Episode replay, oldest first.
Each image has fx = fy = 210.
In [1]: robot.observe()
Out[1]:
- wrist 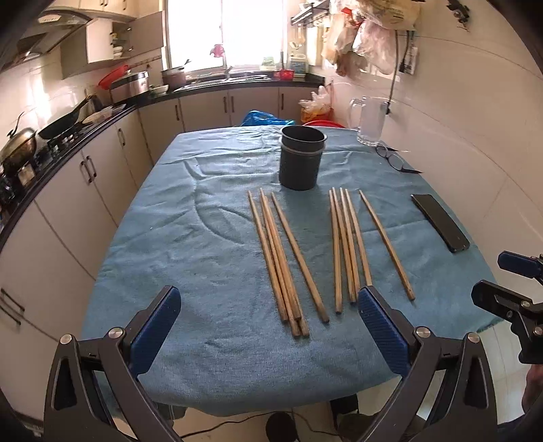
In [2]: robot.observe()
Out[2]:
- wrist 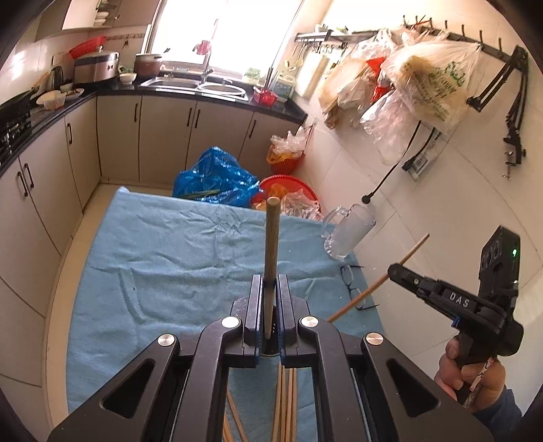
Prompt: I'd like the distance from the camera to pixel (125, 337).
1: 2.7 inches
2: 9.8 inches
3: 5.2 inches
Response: 2

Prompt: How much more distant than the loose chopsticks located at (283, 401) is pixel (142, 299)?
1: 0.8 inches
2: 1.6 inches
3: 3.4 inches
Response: 2

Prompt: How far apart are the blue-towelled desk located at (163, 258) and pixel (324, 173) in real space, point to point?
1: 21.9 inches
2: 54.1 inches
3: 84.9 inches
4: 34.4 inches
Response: 4

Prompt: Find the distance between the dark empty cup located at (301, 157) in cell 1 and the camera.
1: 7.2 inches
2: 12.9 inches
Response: 2

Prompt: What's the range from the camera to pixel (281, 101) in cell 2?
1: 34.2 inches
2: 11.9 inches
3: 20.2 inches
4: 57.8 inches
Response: 4

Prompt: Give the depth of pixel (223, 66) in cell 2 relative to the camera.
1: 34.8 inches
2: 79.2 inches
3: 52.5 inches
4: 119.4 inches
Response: 3

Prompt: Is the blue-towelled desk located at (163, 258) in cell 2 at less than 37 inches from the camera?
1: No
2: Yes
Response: 2

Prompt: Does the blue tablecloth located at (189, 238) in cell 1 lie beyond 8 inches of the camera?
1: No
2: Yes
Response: 2

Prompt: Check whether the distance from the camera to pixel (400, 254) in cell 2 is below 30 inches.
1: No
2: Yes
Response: 2

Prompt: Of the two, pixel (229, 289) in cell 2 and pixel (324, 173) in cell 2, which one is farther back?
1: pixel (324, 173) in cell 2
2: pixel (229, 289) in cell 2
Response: 1

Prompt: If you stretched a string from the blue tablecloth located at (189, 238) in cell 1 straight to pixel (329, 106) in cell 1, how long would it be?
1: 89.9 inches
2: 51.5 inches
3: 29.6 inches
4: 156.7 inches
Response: 2

